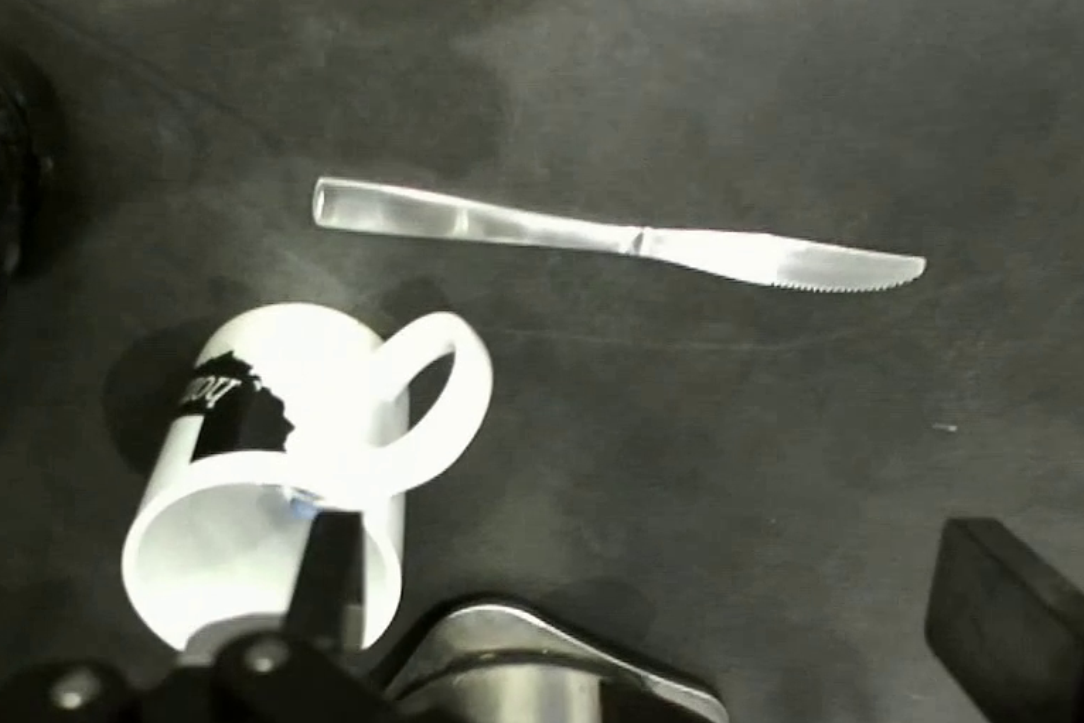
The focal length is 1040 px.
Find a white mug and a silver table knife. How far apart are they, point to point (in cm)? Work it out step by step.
White mug: pixel (246, 418), depth ≈ 31.6 cm
Silver table knife: pixel (546, 231), depth ≈ 36.8 cm
Gap in the image plane ≈ 11.7 cm
Depth gap = 36.8 − 31.6 = 5.2 cm
Total distance = √(gap in the image plane² + depth gap²) = √(11.7² + 5.2²) = 12.8 cm
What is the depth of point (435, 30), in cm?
33.0
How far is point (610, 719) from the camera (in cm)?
44.7
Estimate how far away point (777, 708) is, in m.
0.512
